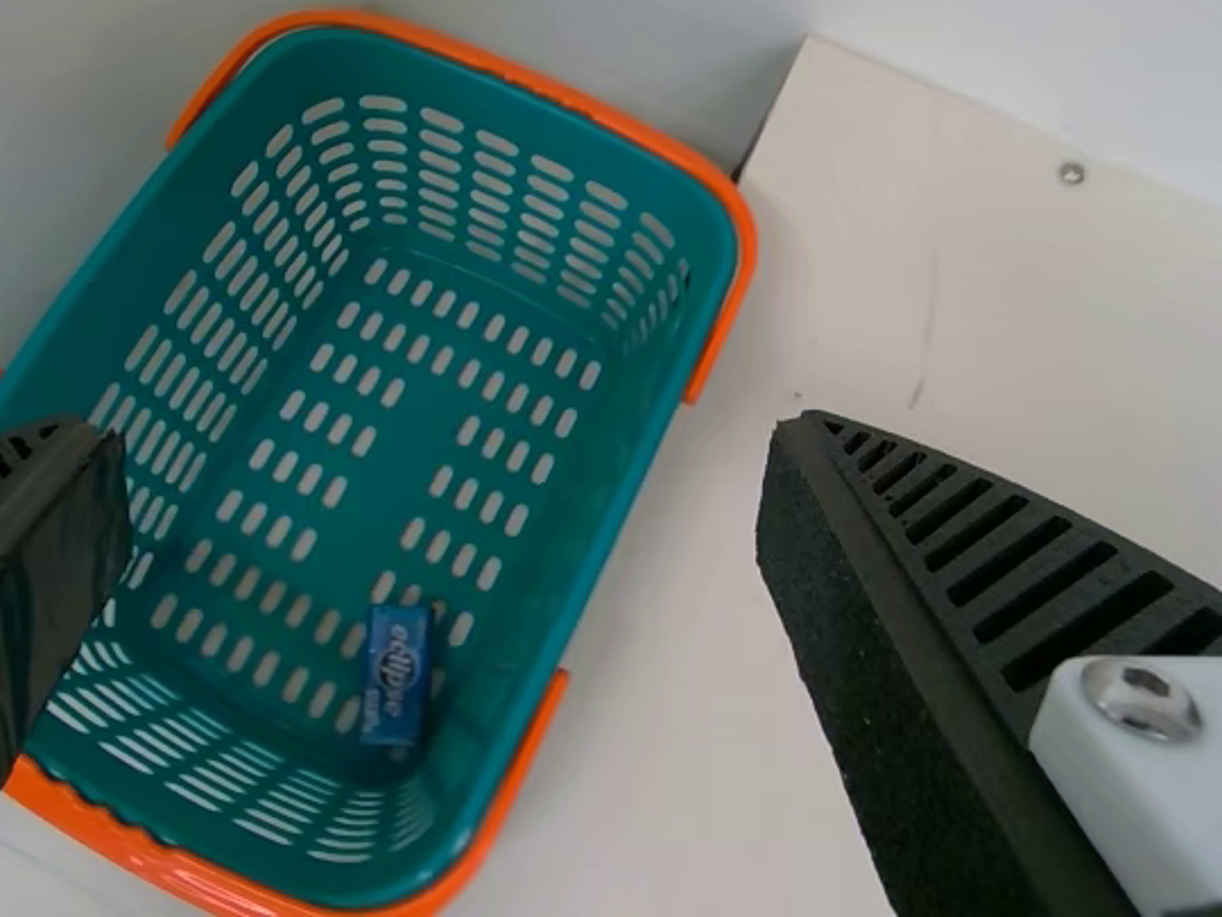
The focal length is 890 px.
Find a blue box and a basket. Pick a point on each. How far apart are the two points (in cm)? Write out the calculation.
Blue box: at (394, 675), depth ≈ 50.2 cm
Basket: at (571, 555), depth ≈ 38.3 cm
Difference across the image ≈ 13.2 cm
Depth difference = 50.2 − 38.3 = 11.9 cm
Total distance = √(difference across the image² + depth difference²) = √(13.2² + 11.9²) = 17.8 cm
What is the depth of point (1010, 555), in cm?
8.4
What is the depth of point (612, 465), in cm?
40.3
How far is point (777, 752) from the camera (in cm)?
39.0
